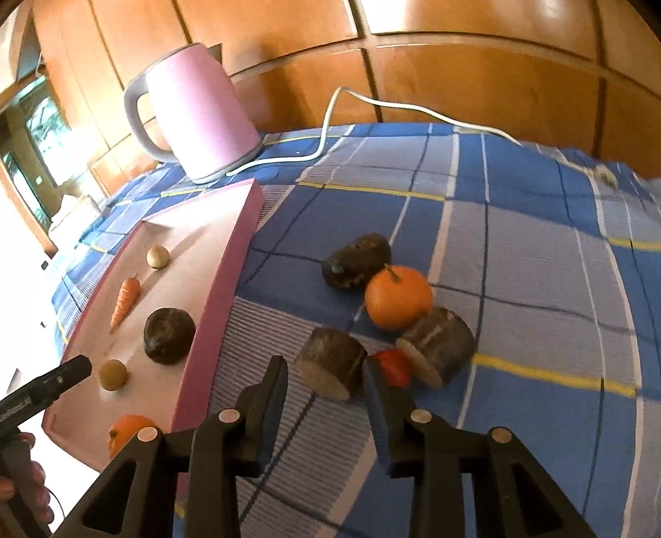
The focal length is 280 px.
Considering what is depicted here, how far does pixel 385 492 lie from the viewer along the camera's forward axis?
0.310 feet

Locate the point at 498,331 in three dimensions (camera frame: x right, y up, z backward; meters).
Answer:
(0.102, -0.036, -0.143)

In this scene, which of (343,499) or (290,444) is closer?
(343,499)

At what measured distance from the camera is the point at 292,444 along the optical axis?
0.395ft

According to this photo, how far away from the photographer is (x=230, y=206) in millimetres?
304

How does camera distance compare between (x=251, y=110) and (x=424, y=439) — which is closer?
(x=424, y=439)

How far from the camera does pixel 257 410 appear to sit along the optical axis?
73 mm

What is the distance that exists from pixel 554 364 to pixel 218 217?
344 millimetres

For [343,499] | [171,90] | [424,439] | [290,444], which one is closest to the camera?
[424,439]

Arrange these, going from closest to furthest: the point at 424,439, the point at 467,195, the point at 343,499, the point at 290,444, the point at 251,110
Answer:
the point at 424,439
the point at 343,499
the point at 290,444
the point at 467,195
the point at 251,110

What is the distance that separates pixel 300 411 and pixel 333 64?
0.498 metres

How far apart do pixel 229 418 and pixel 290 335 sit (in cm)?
10.5

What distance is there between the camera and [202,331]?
15.2 centimetres

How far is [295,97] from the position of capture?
1.502 feet

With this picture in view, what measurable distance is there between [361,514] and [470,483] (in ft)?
0.177

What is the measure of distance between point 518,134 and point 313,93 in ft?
1.190

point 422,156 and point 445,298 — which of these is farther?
point 422,156

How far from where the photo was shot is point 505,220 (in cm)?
20.7

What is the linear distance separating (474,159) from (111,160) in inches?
53.37

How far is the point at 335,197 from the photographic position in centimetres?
27.9

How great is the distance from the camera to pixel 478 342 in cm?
14.2

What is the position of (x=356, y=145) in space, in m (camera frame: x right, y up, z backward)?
(0.037, 0.178, -0.369)

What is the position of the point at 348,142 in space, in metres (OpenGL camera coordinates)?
(0.028, 0.190, -0.384)
